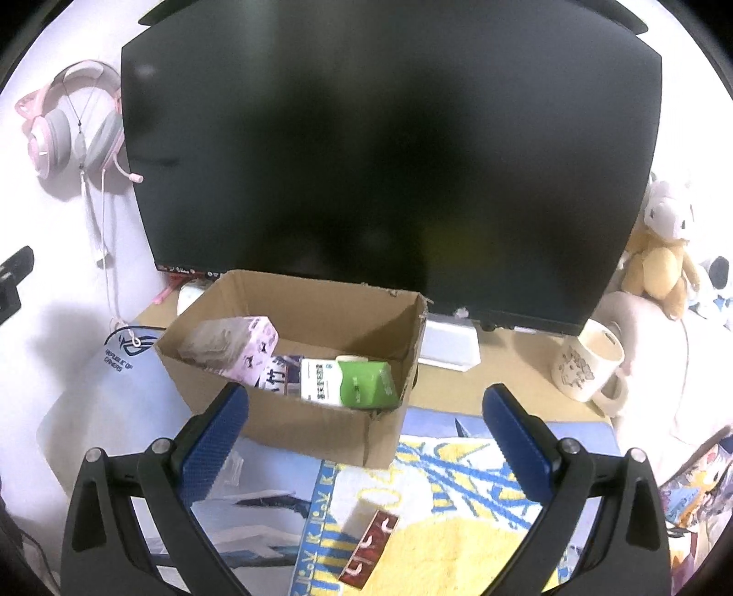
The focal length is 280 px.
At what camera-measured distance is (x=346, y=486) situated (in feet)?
0.732

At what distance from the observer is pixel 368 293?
11.98 inches

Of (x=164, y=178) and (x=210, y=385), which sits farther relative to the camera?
(x=164, y=178)

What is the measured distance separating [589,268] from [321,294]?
0.302m

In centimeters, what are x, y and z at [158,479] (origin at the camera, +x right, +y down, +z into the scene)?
(-5.3, 4.5, 4.7)

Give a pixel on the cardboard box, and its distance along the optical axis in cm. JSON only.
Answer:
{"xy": [293, 412], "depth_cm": 18.7}

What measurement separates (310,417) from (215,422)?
11.6cm

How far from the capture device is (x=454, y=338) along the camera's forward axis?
12.96 inches

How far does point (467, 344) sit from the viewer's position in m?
0.328

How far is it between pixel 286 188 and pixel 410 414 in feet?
0.895

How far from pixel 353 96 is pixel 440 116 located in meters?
0.073

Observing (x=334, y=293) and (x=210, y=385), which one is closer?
(x=210, y=385)

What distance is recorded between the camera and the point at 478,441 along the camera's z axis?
0.873 ft

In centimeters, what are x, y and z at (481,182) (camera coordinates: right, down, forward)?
(10.0, -10.5, 21.2)

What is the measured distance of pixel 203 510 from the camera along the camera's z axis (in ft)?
0.585

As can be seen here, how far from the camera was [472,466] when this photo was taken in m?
0.241

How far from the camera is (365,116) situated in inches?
7.71

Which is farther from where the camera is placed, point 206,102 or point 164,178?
point 164,178
